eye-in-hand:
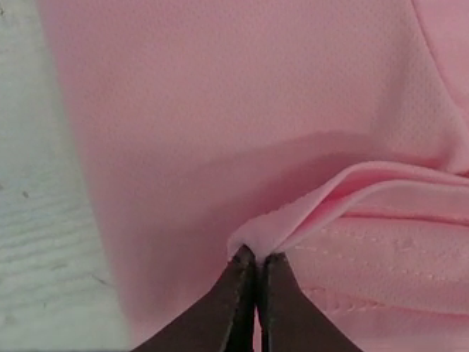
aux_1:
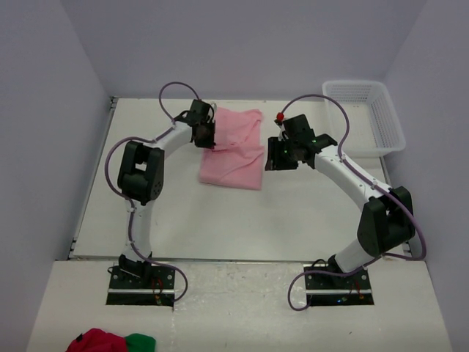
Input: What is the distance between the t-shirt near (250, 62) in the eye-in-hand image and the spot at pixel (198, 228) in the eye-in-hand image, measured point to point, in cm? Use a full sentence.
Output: The segment joining the t-shirt near (250, 62) in the eye-in-hand image and the spot at pixel (198, 228) in the eye-in-hand image has a length of 5.1 centimeters.
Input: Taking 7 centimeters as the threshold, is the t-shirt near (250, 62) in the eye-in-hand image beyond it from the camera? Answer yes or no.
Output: yes
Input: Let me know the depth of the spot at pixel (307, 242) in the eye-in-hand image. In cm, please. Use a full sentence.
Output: The spot at pixel (307, 242) in the eye-in-hand image appears at a camera distance of 15.8 centimeters.
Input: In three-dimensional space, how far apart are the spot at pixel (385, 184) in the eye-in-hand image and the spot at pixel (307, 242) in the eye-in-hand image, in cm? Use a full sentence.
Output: Going straight from the spot at pixel (385, 184) in the eye-in-hand image to the spot at pixel (307, 242) in the eye-in-hand image covers 2.8 centimeters.
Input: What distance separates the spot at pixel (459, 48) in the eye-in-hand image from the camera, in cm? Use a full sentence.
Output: The camera's distance to the spot at pixel (459, 48) in the eye-in-hand image comes out to 15.0 centimeters.
